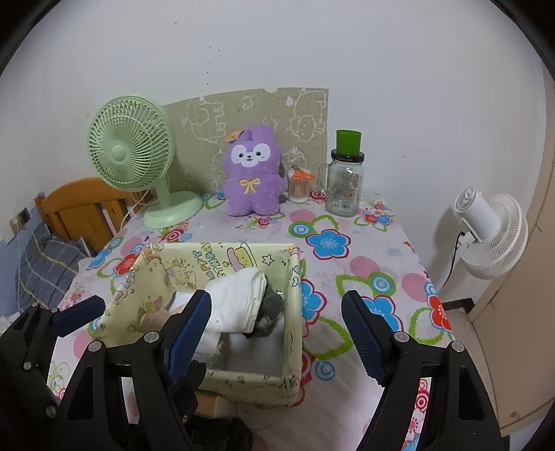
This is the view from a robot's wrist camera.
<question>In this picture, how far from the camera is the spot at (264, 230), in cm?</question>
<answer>43.6 cm</answer>
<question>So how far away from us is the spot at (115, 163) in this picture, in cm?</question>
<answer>31.8 cm</answer>
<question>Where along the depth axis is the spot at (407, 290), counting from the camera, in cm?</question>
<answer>28.4 cm</answer>
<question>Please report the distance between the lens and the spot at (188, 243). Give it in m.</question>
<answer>0.245 m</answer>
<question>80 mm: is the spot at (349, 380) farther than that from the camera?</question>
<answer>yes</answer>
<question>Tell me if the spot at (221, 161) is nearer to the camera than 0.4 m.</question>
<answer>no</answer>
